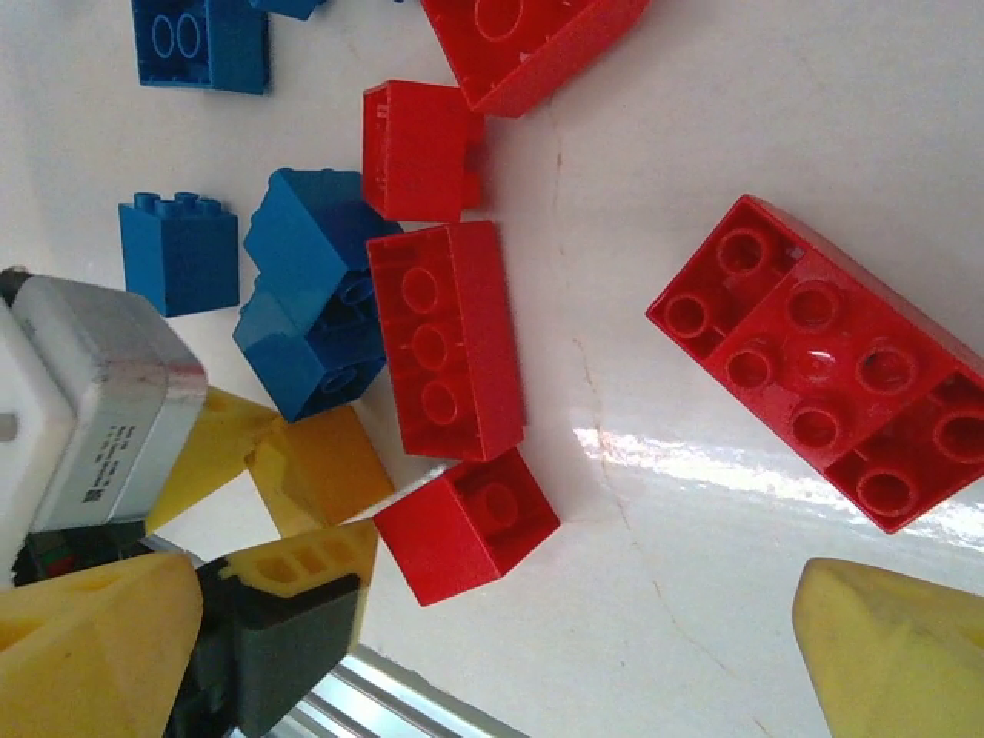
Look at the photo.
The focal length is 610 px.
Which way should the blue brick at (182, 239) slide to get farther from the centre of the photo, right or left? Left.
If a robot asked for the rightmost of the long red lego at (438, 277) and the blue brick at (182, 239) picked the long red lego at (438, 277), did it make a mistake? No.
